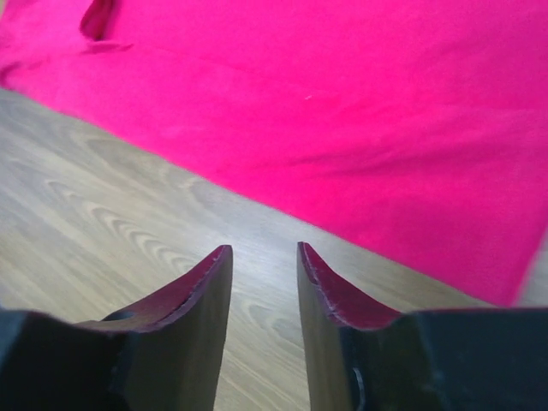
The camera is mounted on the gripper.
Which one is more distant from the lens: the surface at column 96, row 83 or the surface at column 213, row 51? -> The surface at column 96, row 83.
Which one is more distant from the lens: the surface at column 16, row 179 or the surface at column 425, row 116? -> The surface at column 16, row 179.
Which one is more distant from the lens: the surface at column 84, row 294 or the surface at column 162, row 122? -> The surface at column 84, row 294.
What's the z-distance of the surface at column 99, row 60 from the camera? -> 35.2 cm.
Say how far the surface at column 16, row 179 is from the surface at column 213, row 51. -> 33.5 cm.
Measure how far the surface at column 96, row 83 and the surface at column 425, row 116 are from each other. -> 32.6 cm.
